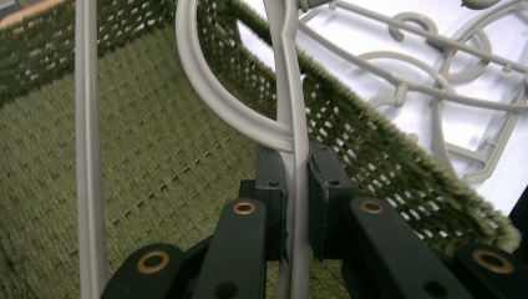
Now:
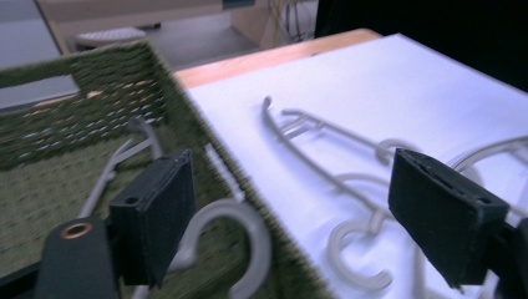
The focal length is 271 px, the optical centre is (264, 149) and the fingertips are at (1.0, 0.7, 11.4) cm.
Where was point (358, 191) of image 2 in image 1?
[379, 69]
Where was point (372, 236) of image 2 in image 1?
[396, 108]
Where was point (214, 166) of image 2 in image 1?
[247, 47]
